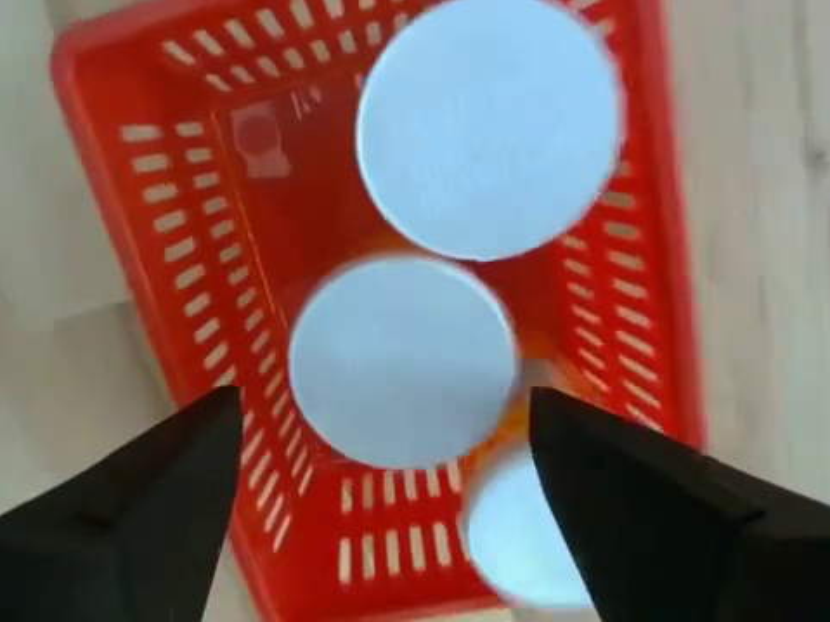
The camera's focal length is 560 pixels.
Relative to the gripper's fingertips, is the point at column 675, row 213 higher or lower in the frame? higher
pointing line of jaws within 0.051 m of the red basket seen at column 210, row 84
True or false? false
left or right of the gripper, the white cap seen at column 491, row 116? right
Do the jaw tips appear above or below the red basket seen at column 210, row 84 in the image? below
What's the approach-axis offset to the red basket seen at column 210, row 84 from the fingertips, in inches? 2.4 in
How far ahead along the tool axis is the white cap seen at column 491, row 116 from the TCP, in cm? 0.7 cm
